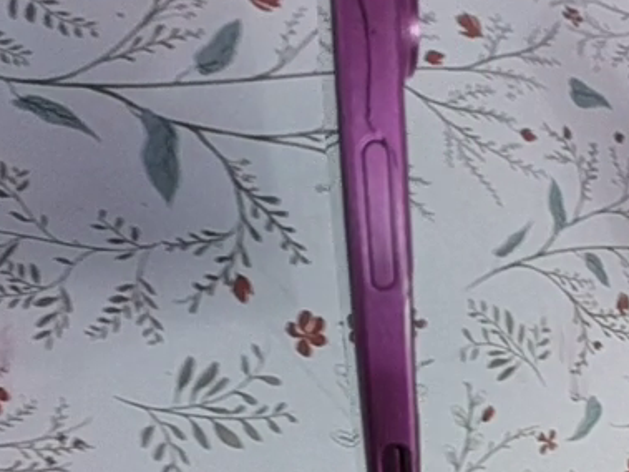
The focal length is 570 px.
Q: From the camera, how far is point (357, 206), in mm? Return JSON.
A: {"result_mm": 65}
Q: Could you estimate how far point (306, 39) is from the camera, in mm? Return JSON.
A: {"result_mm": 245}
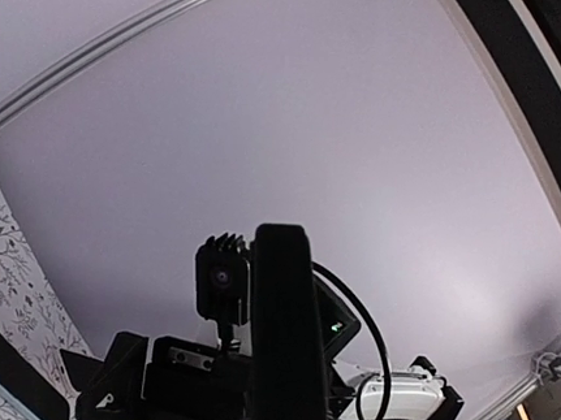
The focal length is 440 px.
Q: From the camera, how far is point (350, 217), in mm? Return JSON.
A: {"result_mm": 792}
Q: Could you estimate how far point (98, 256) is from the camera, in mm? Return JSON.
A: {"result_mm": 729}
